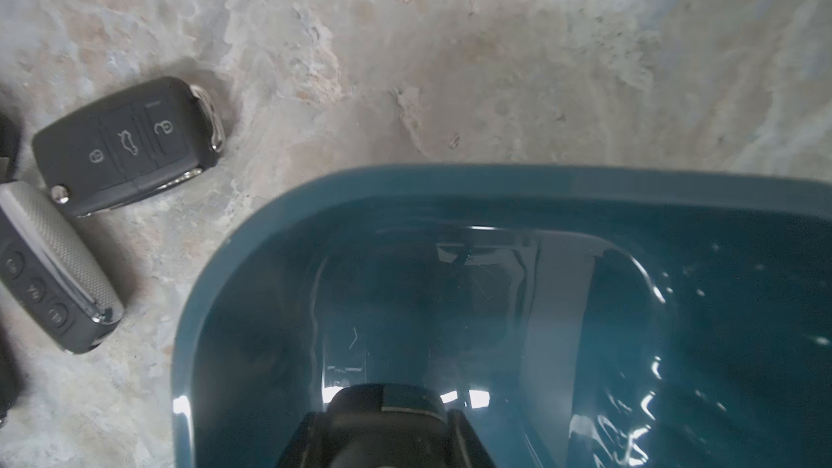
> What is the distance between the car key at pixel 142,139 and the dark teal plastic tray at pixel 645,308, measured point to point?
~19.4cm
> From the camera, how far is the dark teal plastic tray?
~12.3cm
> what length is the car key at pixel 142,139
~7.0cm
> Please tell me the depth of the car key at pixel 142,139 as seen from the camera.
~11.8cm
